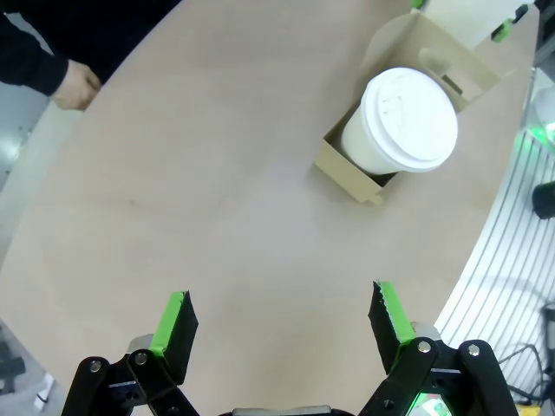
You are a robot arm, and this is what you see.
**Less than 100 centimeters between the lens and the spot at pixel (514,382)? Write 1 for yes and 0 for no.**
1

**How far do you reckon the spot at pixel (482,238) is from the spot at pixel (486,337)?**
Approximately 20.7 centimeters.

**Who's farther from the camera here, the spot at pixel (459,354) or the spot at pixel (485,253)?**
The spot at pixel (485,253).

